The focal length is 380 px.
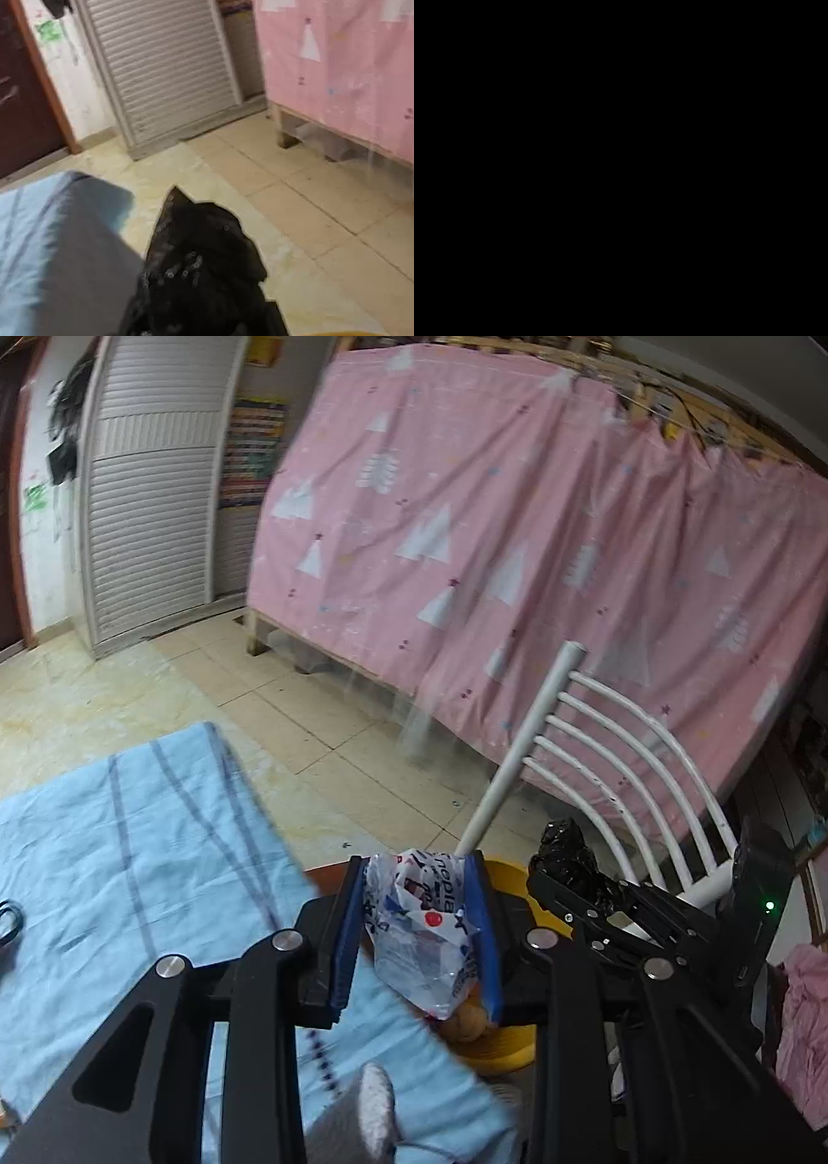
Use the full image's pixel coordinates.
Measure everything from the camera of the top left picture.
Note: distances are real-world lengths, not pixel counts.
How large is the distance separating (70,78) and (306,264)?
2074mm

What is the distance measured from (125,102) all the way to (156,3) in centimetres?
59.4

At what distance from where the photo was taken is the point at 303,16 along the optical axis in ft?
4.59

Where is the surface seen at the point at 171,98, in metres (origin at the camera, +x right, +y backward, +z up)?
(-0.203, -2.222, 0.417)

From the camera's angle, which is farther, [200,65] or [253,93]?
[253,93]

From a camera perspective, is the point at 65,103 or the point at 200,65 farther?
the point at 65,103

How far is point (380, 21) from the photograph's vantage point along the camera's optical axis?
3.602 ft

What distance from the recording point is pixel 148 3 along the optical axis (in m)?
1.97

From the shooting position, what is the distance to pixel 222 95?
2.34 meters

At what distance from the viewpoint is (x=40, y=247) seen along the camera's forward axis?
10.58 inches

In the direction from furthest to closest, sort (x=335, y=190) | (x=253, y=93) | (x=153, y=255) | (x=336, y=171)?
(x=253, y=93), (x=336, y=171), (x=335, y=190), (x=153, y=255)

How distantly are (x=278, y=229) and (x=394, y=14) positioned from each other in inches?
34.58

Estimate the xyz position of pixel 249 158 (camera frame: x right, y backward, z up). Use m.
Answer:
(0.212, -1.940, 0.054)

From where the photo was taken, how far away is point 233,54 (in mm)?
2297

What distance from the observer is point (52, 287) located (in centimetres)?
24.1

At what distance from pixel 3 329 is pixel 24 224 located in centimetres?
12.3

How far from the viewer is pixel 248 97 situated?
243.9 cm
